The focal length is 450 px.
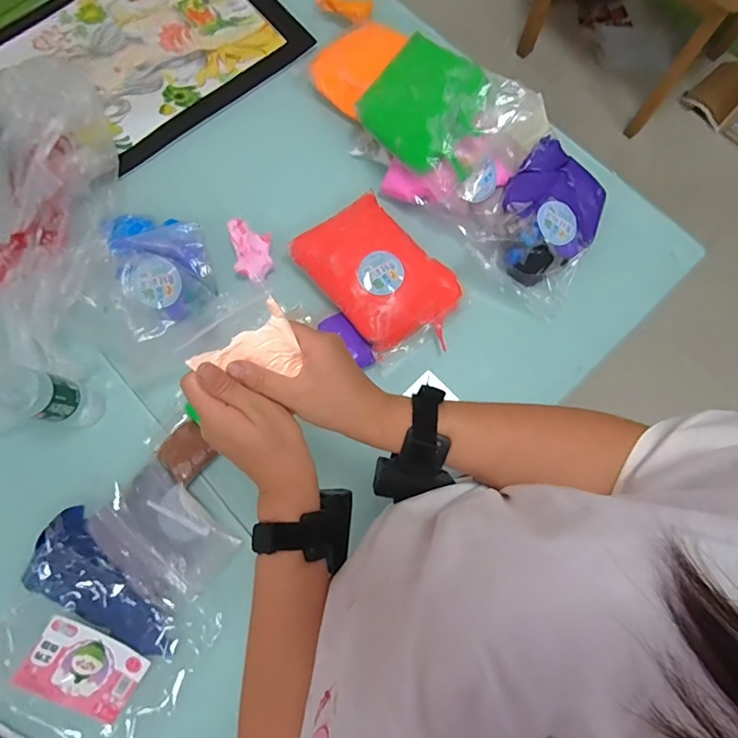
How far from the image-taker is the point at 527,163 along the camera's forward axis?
0.686 meters

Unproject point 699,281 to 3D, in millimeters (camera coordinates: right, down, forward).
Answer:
(1306, -344, 1767)

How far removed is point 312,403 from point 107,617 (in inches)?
19.29

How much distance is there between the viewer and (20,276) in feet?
2.185

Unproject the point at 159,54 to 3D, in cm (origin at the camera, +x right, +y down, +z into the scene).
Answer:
(-39.4, -59.2, 84.1)

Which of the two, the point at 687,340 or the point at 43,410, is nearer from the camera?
the point at 43,410

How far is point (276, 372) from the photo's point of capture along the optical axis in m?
0.362

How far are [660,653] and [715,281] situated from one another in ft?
6.705

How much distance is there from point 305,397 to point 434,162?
480 mm

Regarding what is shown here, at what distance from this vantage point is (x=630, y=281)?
2.625ft

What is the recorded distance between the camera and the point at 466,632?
0.207 metres

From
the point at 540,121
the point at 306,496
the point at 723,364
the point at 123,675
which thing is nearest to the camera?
the point at 306,496

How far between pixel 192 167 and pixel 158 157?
5.6 centimetres

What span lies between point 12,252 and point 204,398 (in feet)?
1.869

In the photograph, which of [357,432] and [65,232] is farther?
[65,232]

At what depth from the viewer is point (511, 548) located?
8.83 inches

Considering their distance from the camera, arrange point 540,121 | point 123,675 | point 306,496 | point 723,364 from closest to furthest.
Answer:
point 306,496 < point 123,675 < point 540,121 < point 723,364

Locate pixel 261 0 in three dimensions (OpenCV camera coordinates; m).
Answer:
(-0.204, -0.704, 0.854)

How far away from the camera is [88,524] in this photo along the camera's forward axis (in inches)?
25.43

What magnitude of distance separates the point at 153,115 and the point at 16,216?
29.3cm

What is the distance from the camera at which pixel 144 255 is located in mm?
706

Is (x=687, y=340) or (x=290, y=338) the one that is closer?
(x=290, y=338)

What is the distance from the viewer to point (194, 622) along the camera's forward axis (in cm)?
59.9
